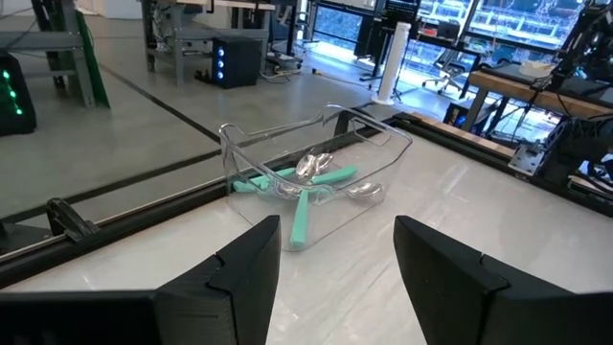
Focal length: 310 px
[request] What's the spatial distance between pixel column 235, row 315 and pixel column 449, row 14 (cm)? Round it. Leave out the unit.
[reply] 465
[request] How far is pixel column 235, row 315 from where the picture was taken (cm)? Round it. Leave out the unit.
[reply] 6
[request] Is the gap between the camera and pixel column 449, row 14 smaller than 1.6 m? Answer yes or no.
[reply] No.
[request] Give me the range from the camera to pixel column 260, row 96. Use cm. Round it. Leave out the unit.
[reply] 333
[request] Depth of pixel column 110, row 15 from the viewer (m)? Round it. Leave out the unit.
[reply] 4.45
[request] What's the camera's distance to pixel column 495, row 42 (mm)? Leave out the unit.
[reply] 3711
